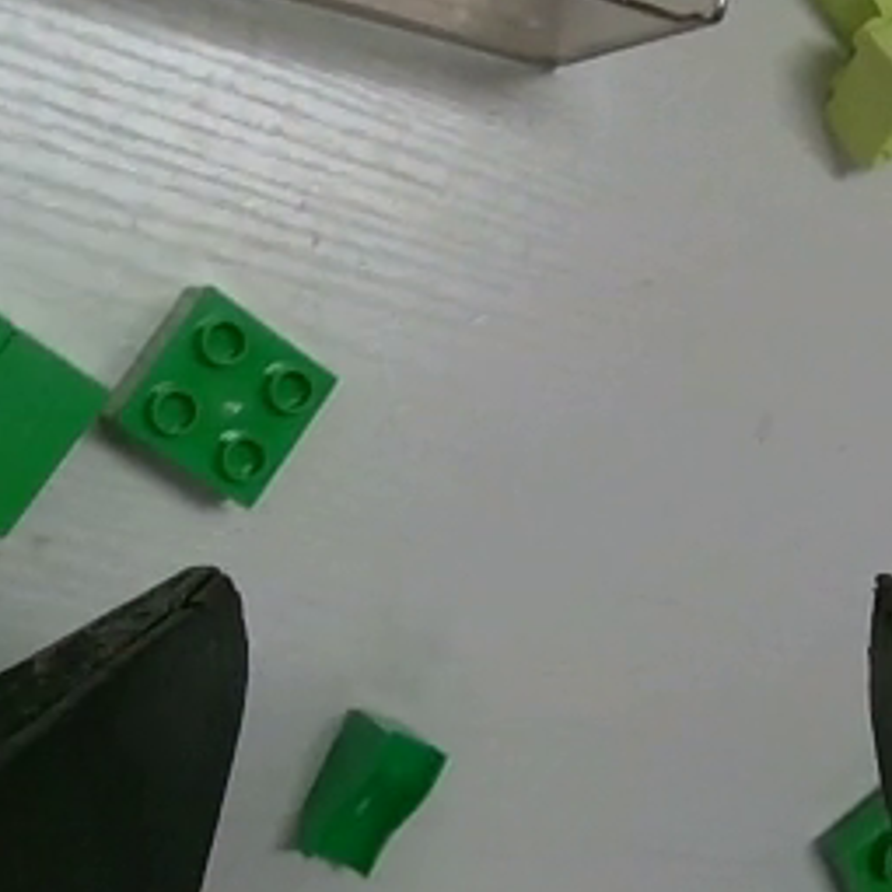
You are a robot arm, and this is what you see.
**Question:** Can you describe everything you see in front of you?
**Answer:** Several green plastic toy bricks are scattered around, including a square studded one on the left and a curved one near the bottom. A yellow-green piece is at the top right, and part of a clear or smoky plastic object shows at the top edge. My two dark gripper fingers come in from the left and right sides, with nothing held between them.

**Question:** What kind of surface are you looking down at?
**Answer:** A pale grey-white flat surface

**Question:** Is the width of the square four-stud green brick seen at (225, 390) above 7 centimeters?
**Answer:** nope

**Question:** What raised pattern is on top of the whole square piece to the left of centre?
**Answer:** Four round, hollow studs

